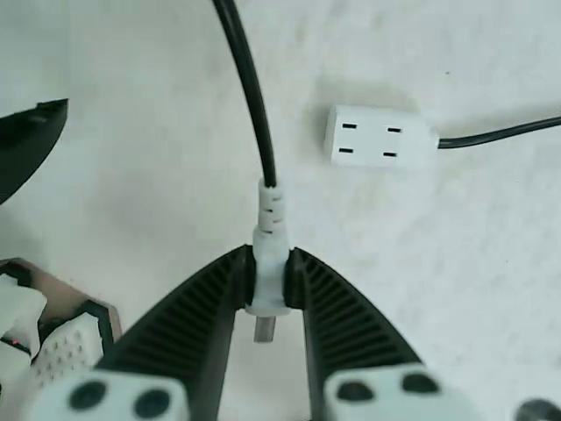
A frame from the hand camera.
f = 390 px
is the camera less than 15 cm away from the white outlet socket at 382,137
Nope.
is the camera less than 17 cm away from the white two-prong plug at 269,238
Yep.
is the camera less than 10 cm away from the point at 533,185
Nope.
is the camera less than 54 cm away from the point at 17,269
Yep.
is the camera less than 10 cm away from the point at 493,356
Nope.
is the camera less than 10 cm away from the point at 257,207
Nope.
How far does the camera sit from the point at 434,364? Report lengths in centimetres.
25.8 cm.
